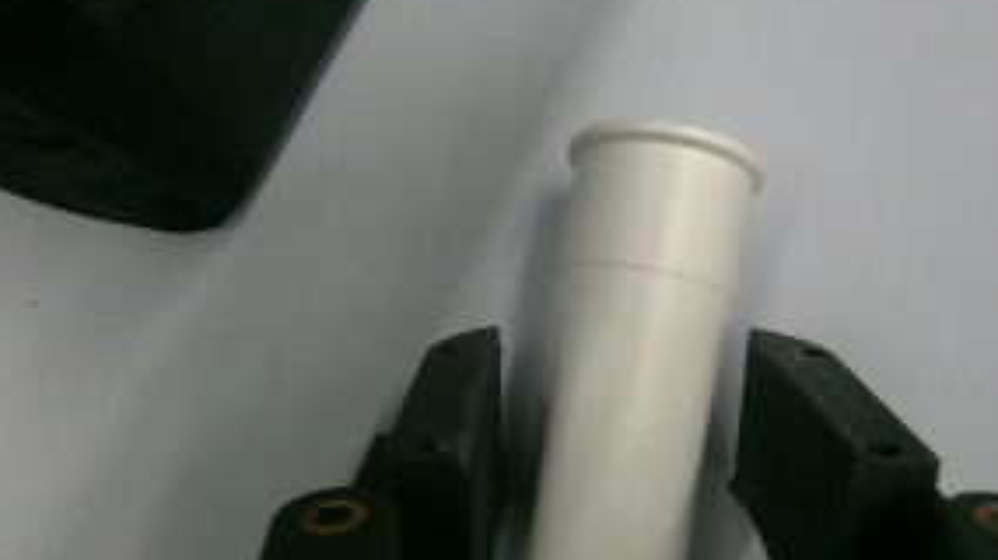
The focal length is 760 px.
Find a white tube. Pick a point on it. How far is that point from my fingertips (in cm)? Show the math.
Where the fingertips would meet: pixel (621, 390), depth: about 11.4 cm
White tube: pixel (667, 176), depth: about 9.5 cm
Ahead = object depth - fingertip depth = 9.5 - 11.4 = -1.9 cm
Right of the fingertips: about 0.4 cm
Down from the fingertips: about -2.8 cm
Distance = sqrt(ahead^2 + right^2 + down^2) = sqrt((-1.9)^2 + 0.4^2 + (-2.8)^2) = 3.4 cm
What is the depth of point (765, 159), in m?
0.123
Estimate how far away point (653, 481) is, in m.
0.094
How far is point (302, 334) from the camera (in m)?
0.115
